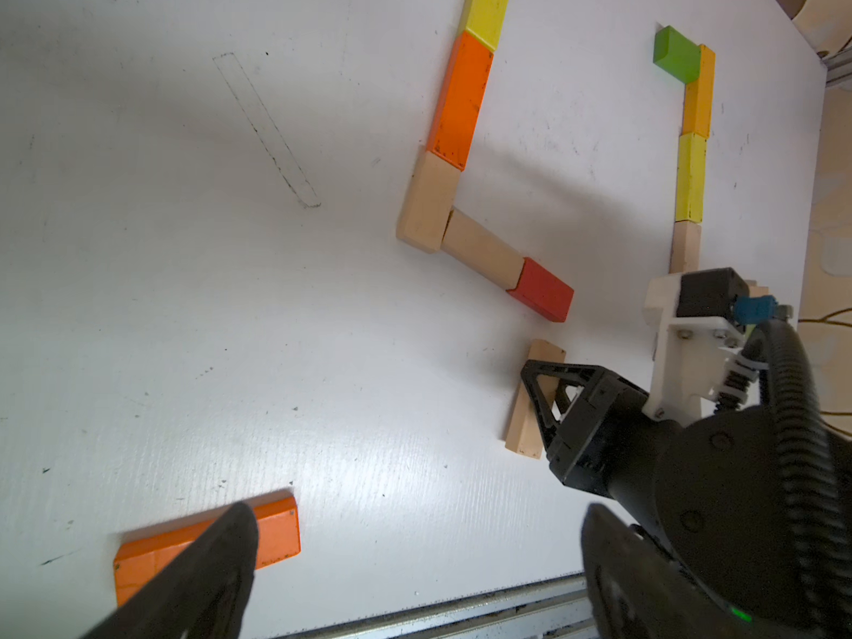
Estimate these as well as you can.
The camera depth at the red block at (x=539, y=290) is 29.5 cm.
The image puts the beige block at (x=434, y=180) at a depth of 25.0 cm.
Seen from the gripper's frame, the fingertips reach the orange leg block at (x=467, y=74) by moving 3.5 cm right, 11.7 cm up and 24.3 cm forward.
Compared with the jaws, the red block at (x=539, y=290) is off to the right.
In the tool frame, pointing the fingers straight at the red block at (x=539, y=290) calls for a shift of 9.8 cm right and 2.7 cm down.
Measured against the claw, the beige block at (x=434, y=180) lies right.
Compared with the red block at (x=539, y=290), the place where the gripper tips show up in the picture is lower.
